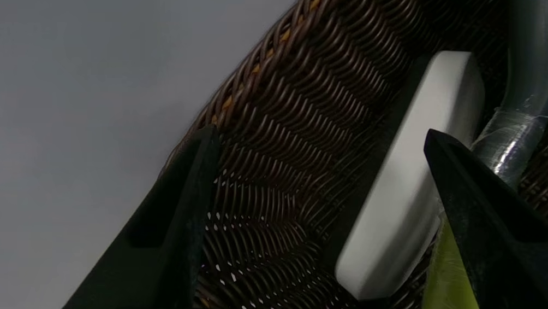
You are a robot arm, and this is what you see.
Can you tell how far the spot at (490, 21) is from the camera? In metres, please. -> It's roughly 0.206 m from the lens.
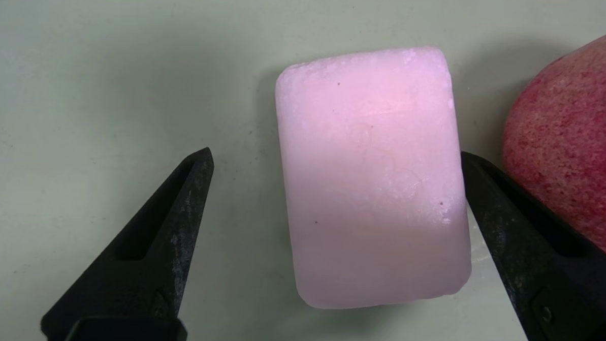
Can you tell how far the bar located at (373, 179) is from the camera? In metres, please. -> It's roughly 0.106 m from the lens.
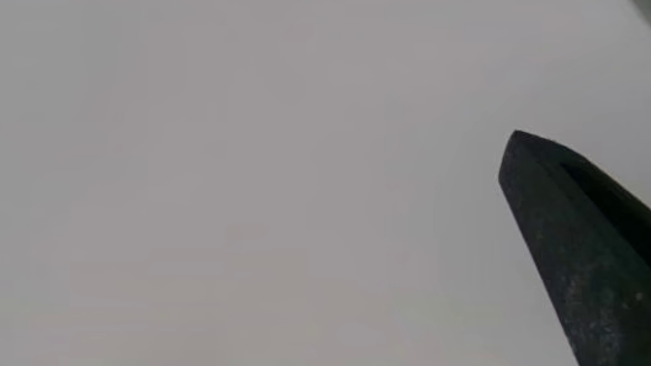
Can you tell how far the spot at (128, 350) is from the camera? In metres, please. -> It's roughly 0.281 m from the lens.
